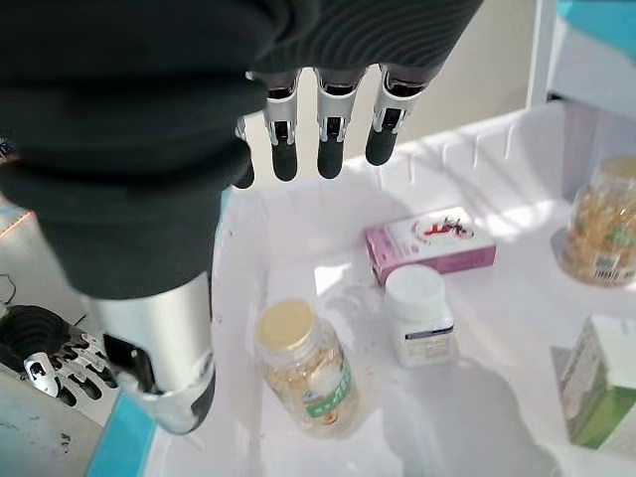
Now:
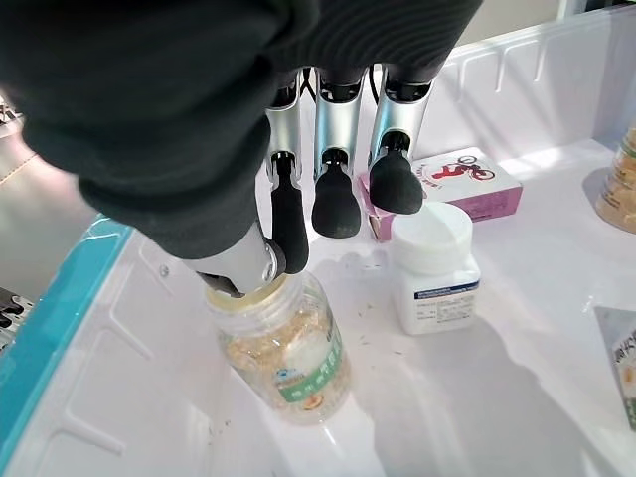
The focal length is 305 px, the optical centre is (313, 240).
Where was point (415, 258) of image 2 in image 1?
[404, 309]
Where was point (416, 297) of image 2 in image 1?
[407, 338]
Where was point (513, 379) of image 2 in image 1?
[483, 403]
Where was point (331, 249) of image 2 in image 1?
[342, 295]
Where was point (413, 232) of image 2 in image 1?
[401, 288]
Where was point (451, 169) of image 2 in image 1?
[439, 227]
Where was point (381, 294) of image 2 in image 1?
[382, 333]
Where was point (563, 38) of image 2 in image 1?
[525, 126]
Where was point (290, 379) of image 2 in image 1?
[314, 399]
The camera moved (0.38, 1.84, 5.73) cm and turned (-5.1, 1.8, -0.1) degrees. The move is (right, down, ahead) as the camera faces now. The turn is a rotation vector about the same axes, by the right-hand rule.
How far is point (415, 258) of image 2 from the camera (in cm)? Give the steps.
Same point in image 1: (404, 309)
Lens distortion: small
Without the rotation = (404, 309) rotated by (5.1, -1.8, 0.1) degrees = (392, 281)
Disparity in x = 392 − 415 = -23 px
Pixels from centre = 392 − 313 = 79 px
Depth = (focal length × move right − pixels from centre × move ahead) / disparity = (305 × 0.38 − 79 × 5.73) / (-23) = (115.9 − 452.67) / (-23) = -336.77 / (-23) = 14.6 cm
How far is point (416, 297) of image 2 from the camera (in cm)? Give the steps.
Same point in image 1: (407, 338)
Lens distortion: small
Without the rotation = (407, 338) rotated by (5.1, -1.8, 0.1) degrees = (394, 308)
Disparity in x = 394 − 416 = -22 px
Pixels from centre = 394 − 313 = 81 px
Depth = (focal length × move right − pixels from centre × move ahead) / disparity = (305 × 0.38 − 81 × 5.73) / (-22) = (115.9 − 464.13) / (-22) = -348.23 / (-22) = 15.8 cm
